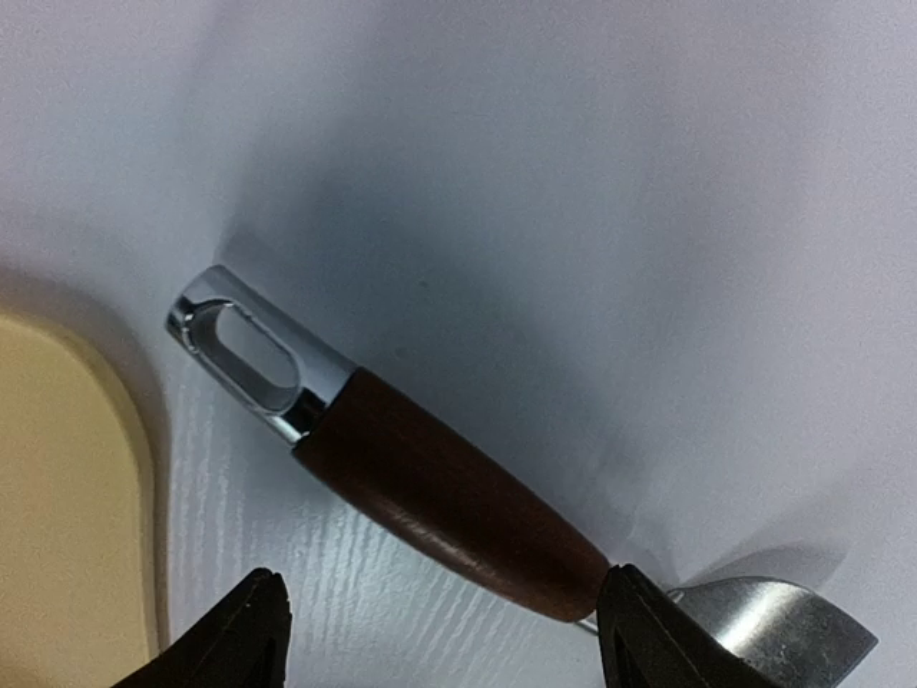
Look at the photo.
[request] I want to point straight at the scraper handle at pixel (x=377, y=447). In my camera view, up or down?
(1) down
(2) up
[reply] 2
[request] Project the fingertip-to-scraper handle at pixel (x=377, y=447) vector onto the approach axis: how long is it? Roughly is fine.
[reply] 12 millimetres
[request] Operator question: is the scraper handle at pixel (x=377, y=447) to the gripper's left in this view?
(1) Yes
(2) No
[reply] 1
